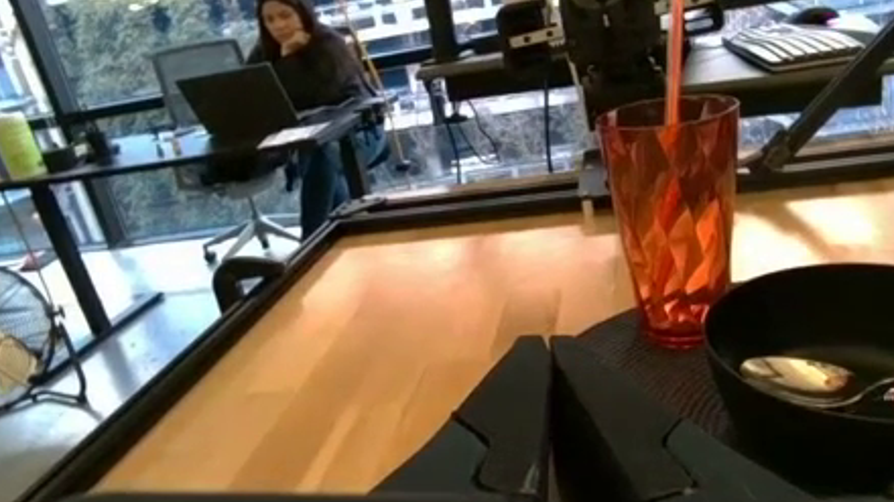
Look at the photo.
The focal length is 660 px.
**Question:** If the camera stays put, does the orange faceted cup located at column 669, row 159 need to go right or left to end up horizontally centred?
**Answer:** left

**Question:** Using the orange faceted cup located at column 669, row 159 as the anchor, say whether the spoon located at column 813, row 383 is right or left of it in the image.
**Answer:** right

**Question:** Is the orange faceted cup located at column 669, row 159 too wide to grasp if the fingers open to 31 mm? Write 1 for yes and 0 for no.
**Answer:** 1

**Question:** Which way in the image, up or down, should the robot move the orange faceted cup located at column 669, row 159 to put it at the spoon located at column 813, row 383?
**Answer:** down

